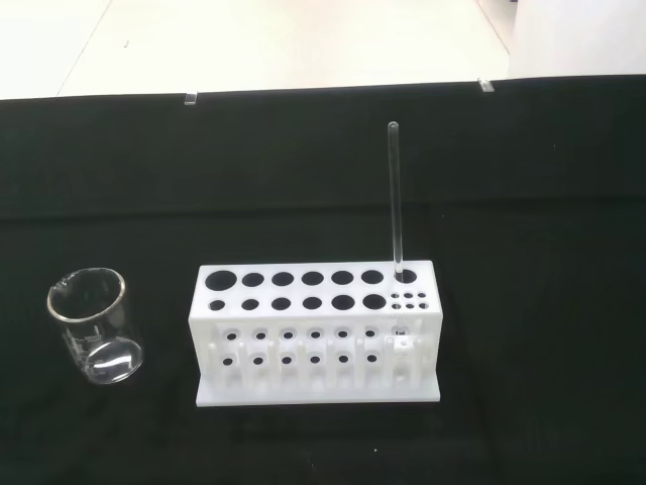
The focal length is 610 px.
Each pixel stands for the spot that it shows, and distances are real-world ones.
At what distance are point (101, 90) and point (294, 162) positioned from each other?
1941mm

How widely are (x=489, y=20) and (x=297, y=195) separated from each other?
8.368 feet

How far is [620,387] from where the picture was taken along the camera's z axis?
0.59m

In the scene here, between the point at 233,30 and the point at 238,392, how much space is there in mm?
2688

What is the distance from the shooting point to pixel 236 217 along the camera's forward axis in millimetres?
800

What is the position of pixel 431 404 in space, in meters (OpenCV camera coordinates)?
(0.099, 0.152, 0.582)

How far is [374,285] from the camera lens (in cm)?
57.9

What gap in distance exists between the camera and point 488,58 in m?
2.71

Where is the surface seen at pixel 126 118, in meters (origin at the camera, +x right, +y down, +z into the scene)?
(-0.320, -0.200, 0.997)

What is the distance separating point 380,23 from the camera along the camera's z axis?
3.00 meters

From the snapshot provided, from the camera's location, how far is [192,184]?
0.86 m

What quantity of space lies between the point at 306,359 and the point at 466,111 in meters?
0.58

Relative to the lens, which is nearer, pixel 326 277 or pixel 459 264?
pixel 326 277

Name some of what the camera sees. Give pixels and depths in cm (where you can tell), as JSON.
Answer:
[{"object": "thin clear glass rod", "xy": [395, 198]}, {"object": "white test tube rack", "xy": [316, 331], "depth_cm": 58.3}, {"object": "small clear glass beaker", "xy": [95, 325]}]

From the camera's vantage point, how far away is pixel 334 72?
2646 mm

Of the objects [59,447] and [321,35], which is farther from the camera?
[321,35]

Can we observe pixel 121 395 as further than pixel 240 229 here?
No

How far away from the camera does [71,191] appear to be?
0.85 meters
